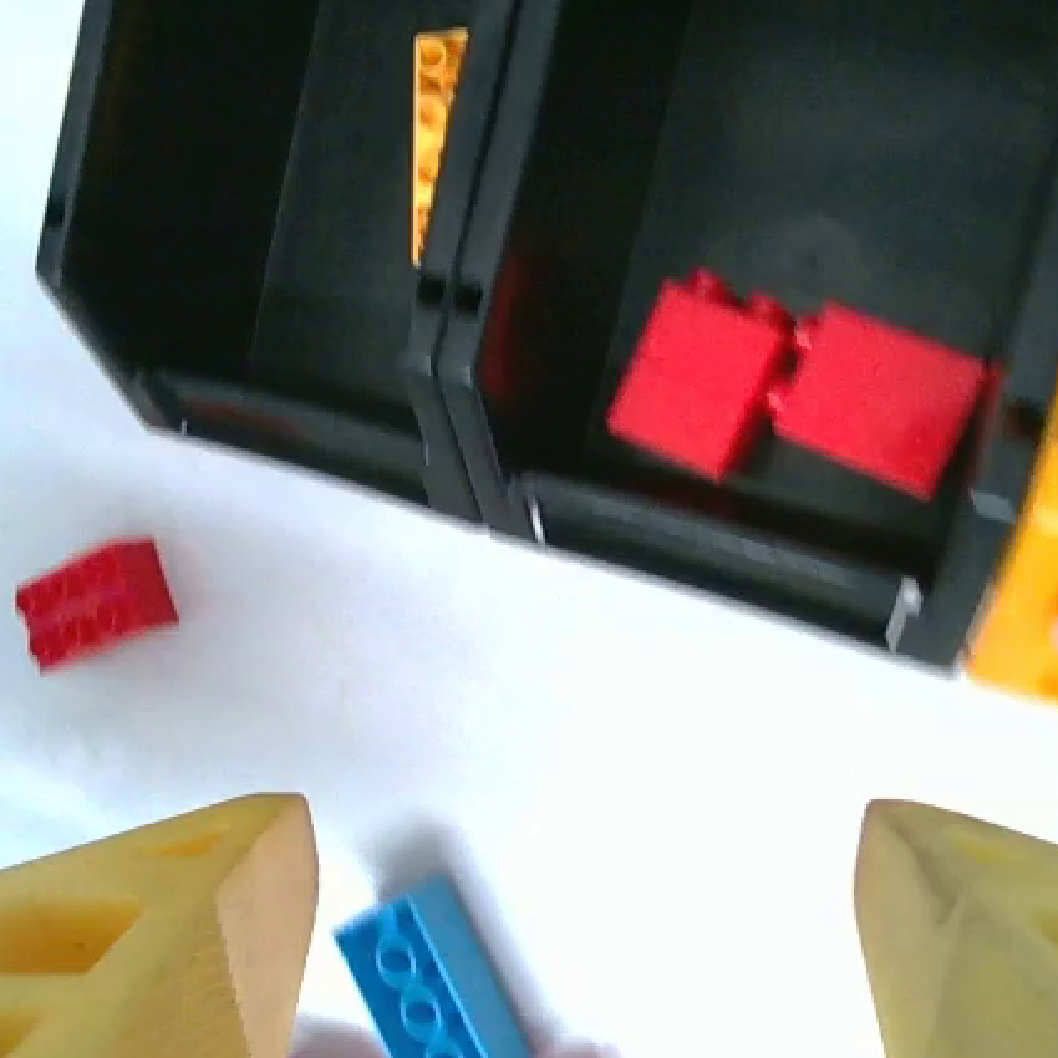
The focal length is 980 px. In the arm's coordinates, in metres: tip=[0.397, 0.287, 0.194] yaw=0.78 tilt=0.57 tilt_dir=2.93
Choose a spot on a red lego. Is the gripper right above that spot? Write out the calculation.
Red lego: pixel (105, 596)
Where the gripper would land: (806, 623)
Offset right in the picture ≈ -0.225 m
Offset up in the picture ≈ 0.000 m
Picture right, in the arm's axes = (cos(yaw), sin(yaw)) = (cos(0.78), sin(0.78)) = (0.711, 0.703)
Picture up, in the arm's axes = (-sin(yaw), cos(yaw)) = (-0.703, 0.711)
Move = offset right * picture right + offset up * picture up = -0.225 * (0.711, 0.703) + 0.000 * (-0.703, 0.711) = (-0.160, -0.158) m
Target = tip + move = (0.397, 0.287) + (-0.160, -0.158) = (0.237, 0.129) m
Distance to move = sqrt((-0.160)^2 + (-0.158)^2) = 0.225 m
Lined up (within 0.02 m)? 0.225 >= 0.02, so no
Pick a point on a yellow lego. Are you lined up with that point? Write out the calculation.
Yellow lego: pixel (436, 58)
Where the gripper would land: (806, 623)
Offset right in the picture ≈ -0.098 m
Offset up in the picture ≈ 0.156 m
Picture right, in the arm's axes = (cos(yaw), sin(yaw)) = (cos(0.78), sin(0.78)) = (0.711, 0.703)
Picture up, in the arm's axes = (-sin(yaw), cos(yaw)) = (-0.703, 0.711)
Move = offset right * picture right + offset up * picture up = -0.098 * (0.711, 0.703) + 0.156 * (-0.703, 0.711) = (-0.179, 0.042) m
Target = tip + move = (0.397, 0.287) + (-0.179, 0.042) = (0.218, 0.329) m
Distance to move = sqrt((-0.179)^2 + 0.042^2) = 0.184 m
Lined up (within 0.02 m)? 0.184 >= 0.02, so no
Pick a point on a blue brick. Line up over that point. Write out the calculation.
Blue brick: pixel (436, 999)
Where the gripper would land: (806, 623)
Offset right in the picture ≈ -0.101 m
Offset up in the picture ≈ -0.112 m
Picture right, in the arm's axes = (cos(yaw), sin(yaw)) = (cos(0.78), sin(0.78)) = (0.711, 0.703)
Picture up, in the arm's axes = (-sin(yaw), cos(yaw)) = (-0.703, 0.711)
Move = offset right * picture right + offset up * picture up = -0.101 * (0.711, 0.703) + (-0.112) * (-0.703, 0.711) = (0.007, -0.151) m
Target = tip + move = (0.397, 0.287) + (0.007, -0.151) = (0.404, 0.136) m
Distance to move = sqrt(0.007^2 + (-0.151)^2) = 0.151 m
Lined up before the move (within 0.02 m)? 0.151 >= 0.02, so no
